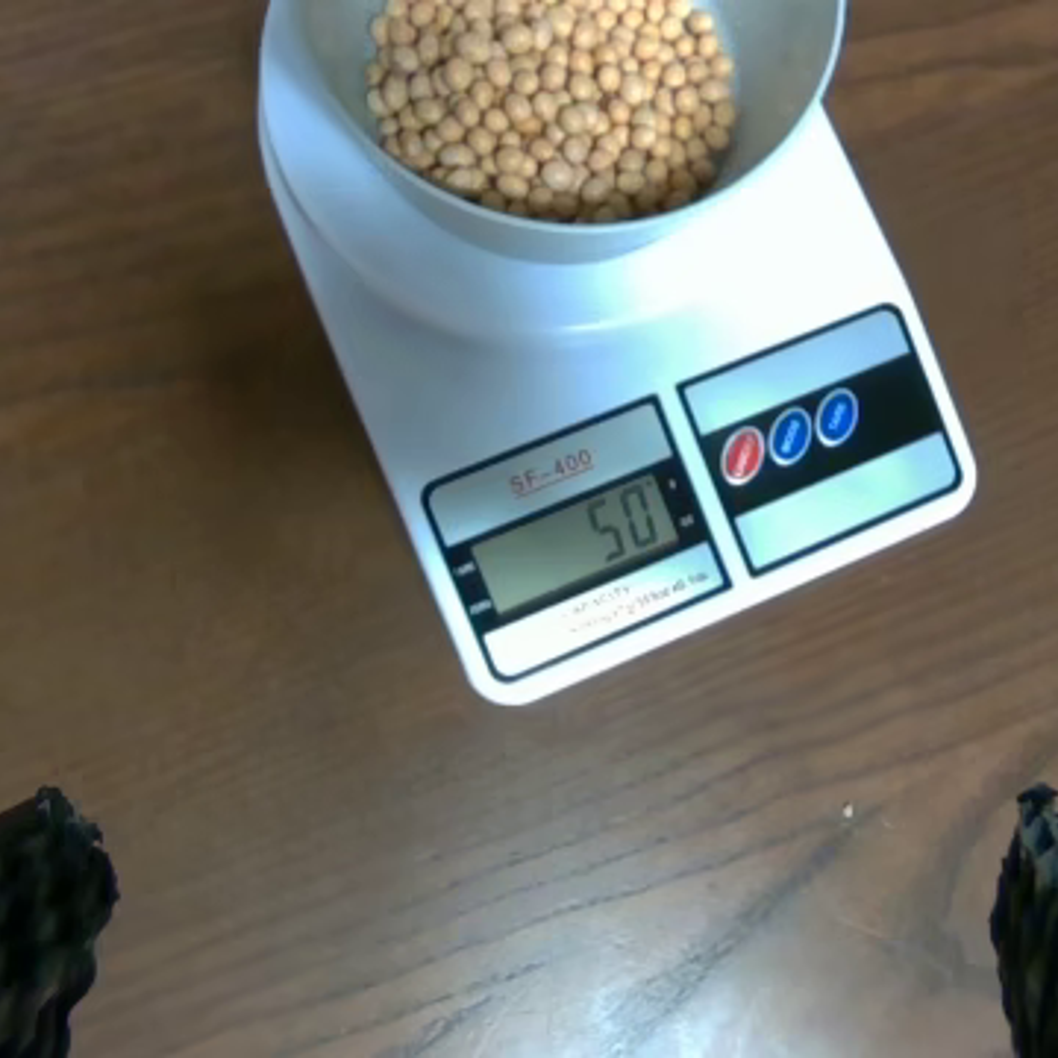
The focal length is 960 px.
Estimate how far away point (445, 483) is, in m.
0.245
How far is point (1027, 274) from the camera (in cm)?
29.2
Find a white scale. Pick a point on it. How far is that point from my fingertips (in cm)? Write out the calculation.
Where the fingertips would meet: pixel (551, 868), depth ≈ 9.5 cm
White scale: pixel (648, 471), depth ≈ 25.3 cm
Forward = object depth - fingertip depth = 25.3 - 9.5 = 15.8 cm
Right of the fingertips ≈ 2.4 cm
Down from the fingertips ≈ -4.9 cm
Distance = √(forward² + right² + down²) = √(15.8² + 2.4² + (-4.9)²) = 16.7 cm
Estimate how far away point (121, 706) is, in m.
0.251
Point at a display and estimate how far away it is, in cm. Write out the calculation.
Pixel: (615, 527)
Opposite edges: (486, 580), (665, 506)
Span in pixels = √((665 - 486)² + (580 - 506)²) = 194 px
Physical span ≈ 5.1 cm
Distance = focal length · physical span / span in pixels = 960 · 5.1 / 194 = 25.2 cm
